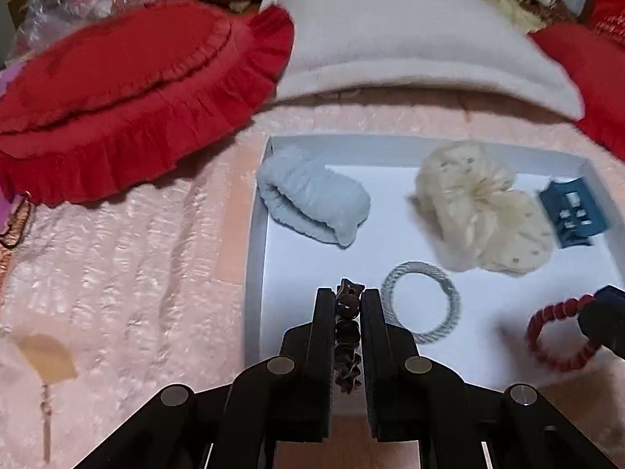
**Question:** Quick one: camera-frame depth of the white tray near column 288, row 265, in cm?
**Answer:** About 24.0 centimeters from the camera.

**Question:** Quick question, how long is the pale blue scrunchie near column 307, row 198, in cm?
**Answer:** Roughly 7.9 centimeters at its longest.

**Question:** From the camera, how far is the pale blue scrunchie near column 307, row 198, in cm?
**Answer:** The pale blue scrunchie near column 307, row 198 sits about 22.8 centimeters away.

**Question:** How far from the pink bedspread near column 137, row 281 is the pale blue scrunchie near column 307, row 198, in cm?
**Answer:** Straight line: 14.3 centimeters.

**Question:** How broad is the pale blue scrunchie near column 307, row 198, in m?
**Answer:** That'd be about 0.051 meters.

